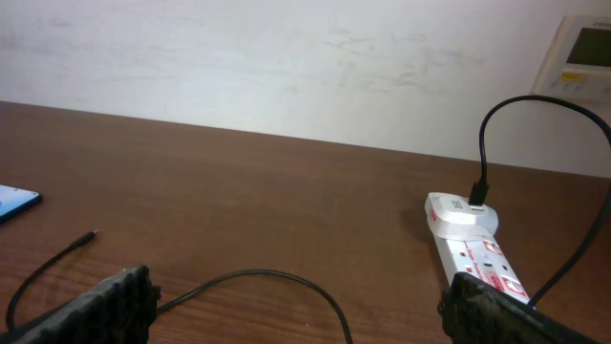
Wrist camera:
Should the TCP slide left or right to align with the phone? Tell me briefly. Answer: My answer: left.
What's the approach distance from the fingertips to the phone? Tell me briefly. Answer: Still 0.254 meters.
